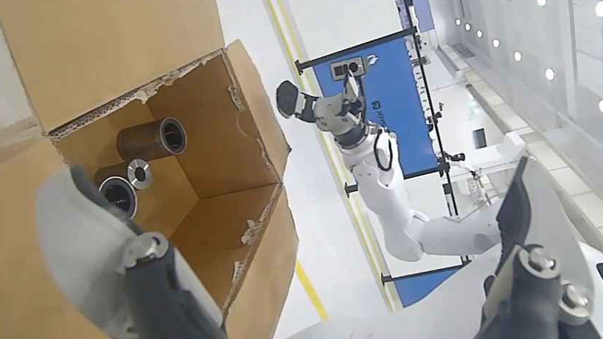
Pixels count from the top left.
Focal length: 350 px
**Would turning the camera left reduce the error in centring the cylinder at pixel (162, 138)? Format: JSON**
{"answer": "yes"}

**If every pixel's y were replaced by height minus y, which side would the cardboard box at pixel (111, 29) land on, left or right? Format: JSON**
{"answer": "left"}

